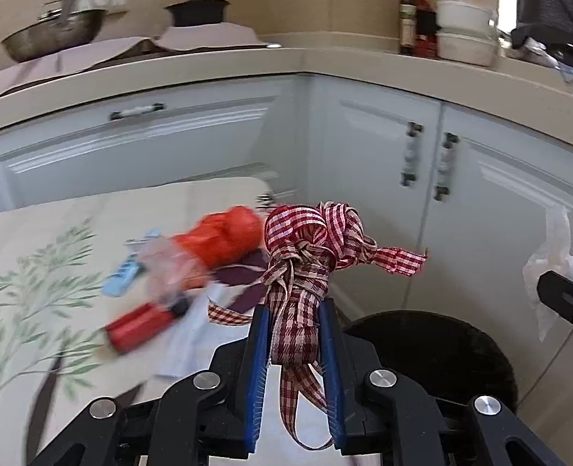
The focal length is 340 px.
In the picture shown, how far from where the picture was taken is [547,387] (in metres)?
0.406

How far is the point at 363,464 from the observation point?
15.2 cm

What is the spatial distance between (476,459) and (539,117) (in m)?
0.434

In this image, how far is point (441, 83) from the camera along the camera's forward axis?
0.448m

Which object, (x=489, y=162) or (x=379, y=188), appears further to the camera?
(x=379, y=188)

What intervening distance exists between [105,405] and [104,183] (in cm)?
69.9

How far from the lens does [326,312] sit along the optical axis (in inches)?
4.26

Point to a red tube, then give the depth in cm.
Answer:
(141,328), 22.2 cm

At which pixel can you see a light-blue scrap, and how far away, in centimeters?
(124, 277), 28.2 centimeters

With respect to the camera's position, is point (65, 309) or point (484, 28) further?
point (484, 28)

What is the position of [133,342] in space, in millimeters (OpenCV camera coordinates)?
(-108, 77, 217)

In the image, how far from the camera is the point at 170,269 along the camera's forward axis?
0.233 meters

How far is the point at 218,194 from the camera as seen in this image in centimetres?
44.3

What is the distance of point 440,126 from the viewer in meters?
0.506

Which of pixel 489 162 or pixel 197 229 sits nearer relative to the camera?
pixel 197 229

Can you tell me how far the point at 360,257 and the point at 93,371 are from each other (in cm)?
20.1

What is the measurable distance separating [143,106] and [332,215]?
2.089ft

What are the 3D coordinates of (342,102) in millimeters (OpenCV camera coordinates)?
(122, -285, 707)

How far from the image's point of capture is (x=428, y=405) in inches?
2.61

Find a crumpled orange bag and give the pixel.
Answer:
(227,240)
